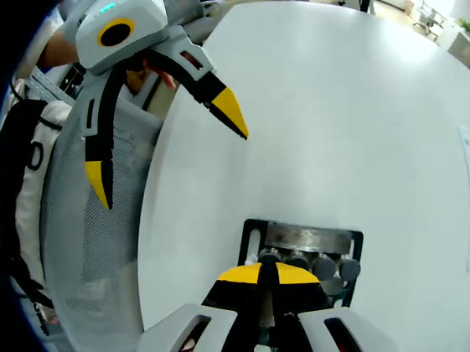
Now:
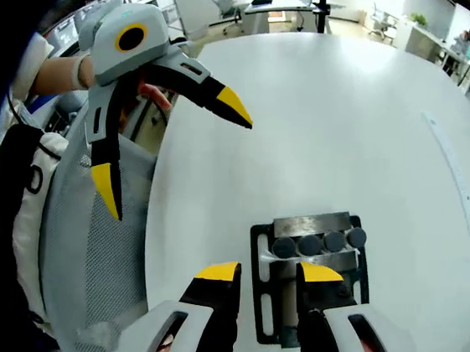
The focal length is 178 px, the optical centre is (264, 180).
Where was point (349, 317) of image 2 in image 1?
on the gripper
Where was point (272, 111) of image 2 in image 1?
[295, 91]
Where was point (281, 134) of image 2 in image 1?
[299, 120]
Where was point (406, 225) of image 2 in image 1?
[407, 252]
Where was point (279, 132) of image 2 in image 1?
[297, 118]
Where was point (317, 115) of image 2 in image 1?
[344, 105]
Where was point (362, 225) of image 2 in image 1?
[362, 246]
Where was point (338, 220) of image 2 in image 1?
[337, 240]
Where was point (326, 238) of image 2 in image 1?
[316, 263]
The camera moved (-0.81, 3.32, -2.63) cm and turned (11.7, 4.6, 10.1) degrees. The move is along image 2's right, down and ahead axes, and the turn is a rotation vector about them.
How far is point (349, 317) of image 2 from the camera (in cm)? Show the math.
Same point in image 1: it moves with the camera, so can't triangulate
Estimated depth: about 4.8 cm
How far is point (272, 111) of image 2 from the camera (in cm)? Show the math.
Same point in image 1: (295, 91)
Lens distortion: too large to triangulate
Estimated depth: about 29.5 cm
